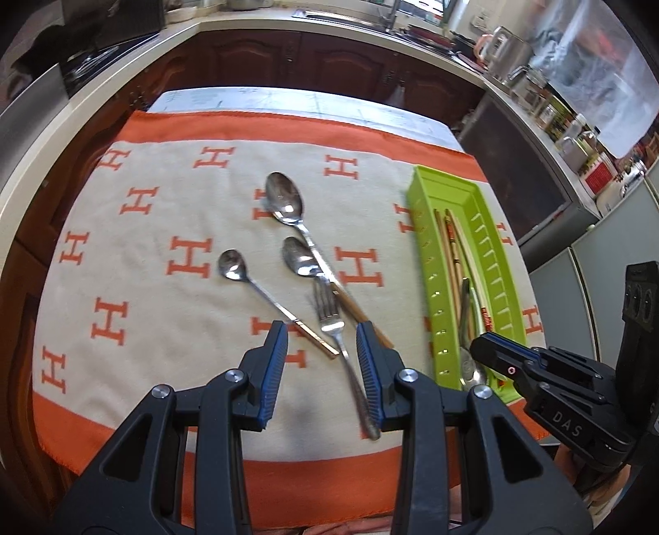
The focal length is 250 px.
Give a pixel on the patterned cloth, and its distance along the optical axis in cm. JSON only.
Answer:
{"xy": [164, 214], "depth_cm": 23.8}

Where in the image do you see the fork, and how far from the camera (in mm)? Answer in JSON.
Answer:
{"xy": [329, 317], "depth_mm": 224}

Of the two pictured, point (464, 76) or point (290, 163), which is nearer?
point (290, 163)

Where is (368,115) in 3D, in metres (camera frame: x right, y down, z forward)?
(0.087, -0.275, 0.426)

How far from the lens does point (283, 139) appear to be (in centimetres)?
32.9

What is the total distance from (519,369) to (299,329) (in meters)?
0.177

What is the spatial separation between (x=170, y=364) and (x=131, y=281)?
0.092 meters

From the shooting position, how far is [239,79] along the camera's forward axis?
686 mm

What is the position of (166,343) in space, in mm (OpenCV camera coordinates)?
(-136, 74, 181)

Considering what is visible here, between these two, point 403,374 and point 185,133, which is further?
point 185,133

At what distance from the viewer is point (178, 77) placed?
51.0 centimetres

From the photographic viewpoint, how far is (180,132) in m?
0.303

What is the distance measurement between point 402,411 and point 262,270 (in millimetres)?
189

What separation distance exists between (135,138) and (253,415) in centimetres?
41.8

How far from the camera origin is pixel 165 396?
2.45 inches

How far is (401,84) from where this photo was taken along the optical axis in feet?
2.415

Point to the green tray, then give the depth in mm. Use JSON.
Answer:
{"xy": [428, 262], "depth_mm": 259}

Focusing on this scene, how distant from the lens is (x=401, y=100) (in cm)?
77.8

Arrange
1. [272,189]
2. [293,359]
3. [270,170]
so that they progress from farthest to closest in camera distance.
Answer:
[270,170] → [272,189] → [293,359]

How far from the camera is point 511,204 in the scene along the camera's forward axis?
2.120ft
